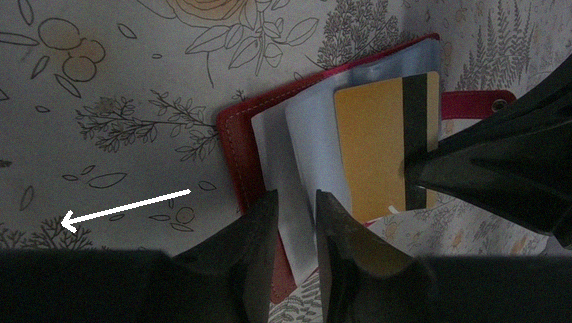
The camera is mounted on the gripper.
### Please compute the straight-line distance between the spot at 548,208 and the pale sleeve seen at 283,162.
140 mm

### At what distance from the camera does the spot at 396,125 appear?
171 mm

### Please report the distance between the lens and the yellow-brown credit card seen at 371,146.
176 mm

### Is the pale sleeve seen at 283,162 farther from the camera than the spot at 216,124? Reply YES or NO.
YES

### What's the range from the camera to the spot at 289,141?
153 mm

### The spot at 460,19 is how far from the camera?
223 mm

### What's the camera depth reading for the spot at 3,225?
98 mm

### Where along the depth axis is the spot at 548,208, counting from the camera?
163 mm

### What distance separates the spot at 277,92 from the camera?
143 mm

